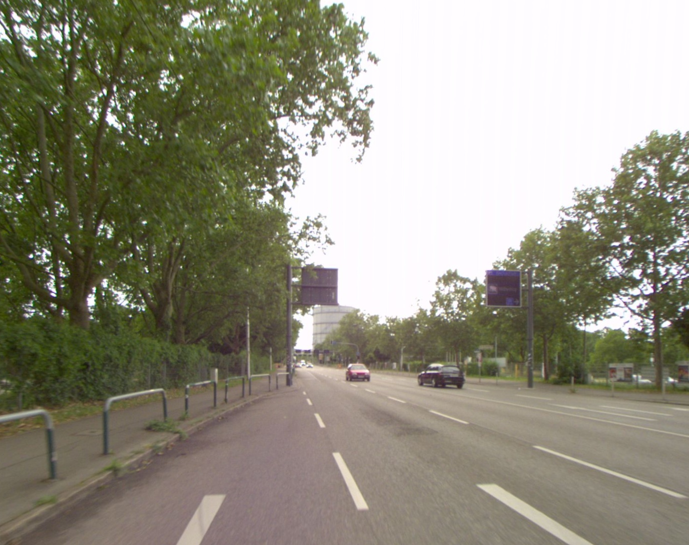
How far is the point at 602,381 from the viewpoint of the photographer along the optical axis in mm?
30668

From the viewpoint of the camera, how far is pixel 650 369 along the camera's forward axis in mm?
26871

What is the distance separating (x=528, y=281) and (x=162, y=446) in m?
33.3

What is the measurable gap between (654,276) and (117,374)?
27.2 metres

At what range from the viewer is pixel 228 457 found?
25.1 ft

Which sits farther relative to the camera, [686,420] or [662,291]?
[662,291]

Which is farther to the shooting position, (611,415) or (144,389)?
(144,389)

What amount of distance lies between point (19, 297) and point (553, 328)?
3707 centimetres

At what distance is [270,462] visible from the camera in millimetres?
7208

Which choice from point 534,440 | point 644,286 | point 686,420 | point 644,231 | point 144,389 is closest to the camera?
point 534,440

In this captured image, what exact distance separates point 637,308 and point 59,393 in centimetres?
2630

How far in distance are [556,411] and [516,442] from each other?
602 cm

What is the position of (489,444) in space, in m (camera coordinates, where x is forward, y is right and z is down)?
(8.24, 2.69, 3.22)

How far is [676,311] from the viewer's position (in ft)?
80.8

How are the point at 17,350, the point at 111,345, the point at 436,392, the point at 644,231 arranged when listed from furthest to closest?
the point at 644,231
the point at 436,392
the point at 111,345
the point at 17,350

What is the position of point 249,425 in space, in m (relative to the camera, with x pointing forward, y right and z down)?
(11.62, -2.59, 4.09)

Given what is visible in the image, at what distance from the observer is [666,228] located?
895 inches

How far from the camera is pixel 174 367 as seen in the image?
20165 millimetres

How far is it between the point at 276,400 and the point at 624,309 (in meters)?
21.9

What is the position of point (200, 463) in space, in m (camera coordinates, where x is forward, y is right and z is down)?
(7.10, -2.45, 3.20)

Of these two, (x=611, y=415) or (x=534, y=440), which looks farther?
(x=611, y=415)

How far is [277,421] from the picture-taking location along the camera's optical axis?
12.3 m

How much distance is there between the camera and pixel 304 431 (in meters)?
10.4
